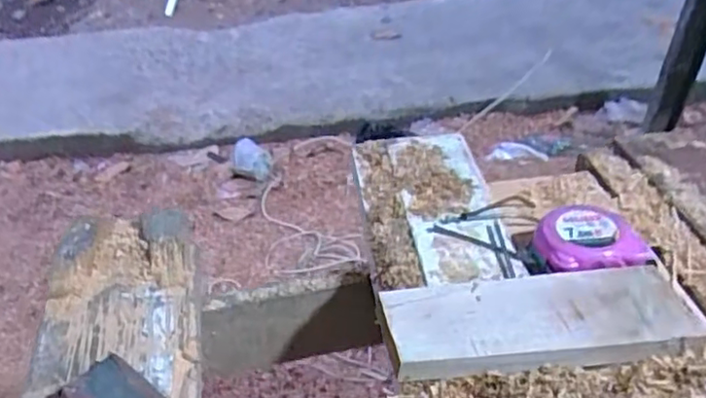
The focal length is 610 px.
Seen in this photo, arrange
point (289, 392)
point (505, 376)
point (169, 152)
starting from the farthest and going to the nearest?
1. point (169, 152)
2. point (289, 392)
3. point (505, 376)

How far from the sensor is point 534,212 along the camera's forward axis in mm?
665

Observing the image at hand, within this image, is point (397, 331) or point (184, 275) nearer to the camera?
point (397, 331)

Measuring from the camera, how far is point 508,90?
200.2 cm

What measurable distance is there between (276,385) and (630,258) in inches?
30.32

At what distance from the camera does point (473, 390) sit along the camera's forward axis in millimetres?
458

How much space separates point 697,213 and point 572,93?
4.864ft

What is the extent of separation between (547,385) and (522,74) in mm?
1656

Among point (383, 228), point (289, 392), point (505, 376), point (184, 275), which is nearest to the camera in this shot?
point (505, 376)

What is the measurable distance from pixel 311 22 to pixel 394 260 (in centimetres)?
203.4

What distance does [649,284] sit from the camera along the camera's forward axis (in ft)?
1.714

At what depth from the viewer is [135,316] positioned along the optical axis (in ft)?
1.680

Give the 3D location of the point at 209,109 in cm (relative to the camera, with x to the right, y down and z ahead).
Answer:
(-48.8, -30.1, 202.9)

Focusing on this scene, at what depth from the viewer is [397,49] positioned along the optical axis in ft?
7.296

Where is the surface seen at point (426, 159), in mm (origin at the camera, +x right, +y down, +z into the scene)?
(77, -43, 716)

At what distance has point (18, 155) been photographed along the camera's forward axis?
6.181 ft

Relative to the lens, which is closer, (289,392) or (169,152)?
(289,392)

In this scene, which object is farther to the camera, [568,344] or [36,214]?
[36,214]

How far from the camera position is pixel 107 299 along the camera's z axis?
52.8 centimetres

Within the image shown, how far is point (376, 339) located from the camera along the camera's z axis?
67.2 cm

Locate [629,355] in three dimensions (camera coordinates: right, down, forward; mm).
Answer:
(201, 119, 490)

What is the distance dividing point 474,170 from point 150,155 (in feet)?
4.892

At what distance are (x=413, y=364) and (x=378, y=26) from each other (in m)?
2.097
